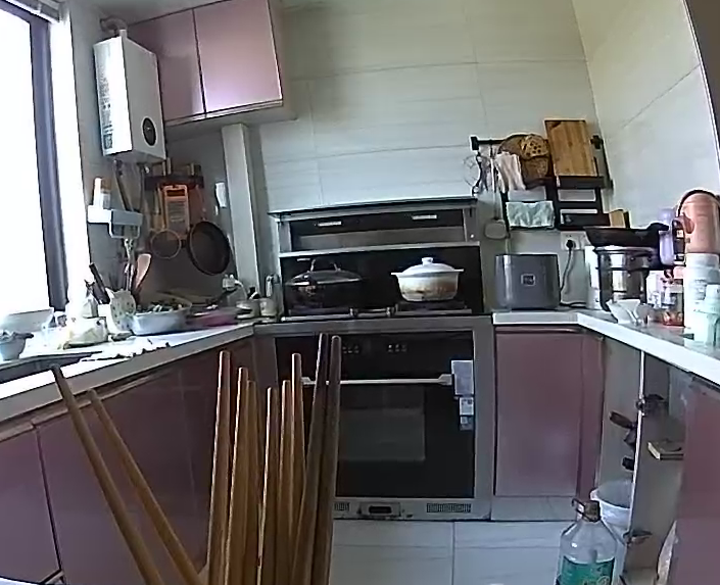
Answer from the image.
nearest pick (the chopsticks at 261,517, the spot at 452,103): chopsticks at 261,517
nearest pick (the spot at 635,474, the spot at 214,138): spot at 635,474
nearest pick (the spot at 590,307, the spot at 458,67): spot at 590,307
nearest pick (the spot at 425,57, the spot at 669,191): spot at 669,191
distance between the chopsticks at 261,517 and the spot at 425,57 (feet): 9.4
